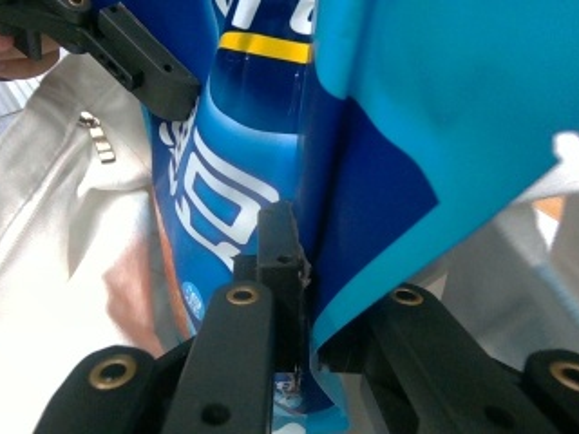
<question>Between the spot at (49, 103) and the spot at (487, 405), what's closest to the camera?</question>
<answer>The spot at (487, 405).</answer>
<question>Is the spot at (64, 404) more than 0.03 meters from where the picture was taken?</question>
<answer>Yes</answer>
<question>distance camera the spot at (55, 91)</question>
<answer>That's 0.22 meters.</answer>
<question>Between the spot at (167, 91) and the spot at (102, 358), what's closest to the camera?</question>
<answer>The spot at (102, 358) is in front.</answer>
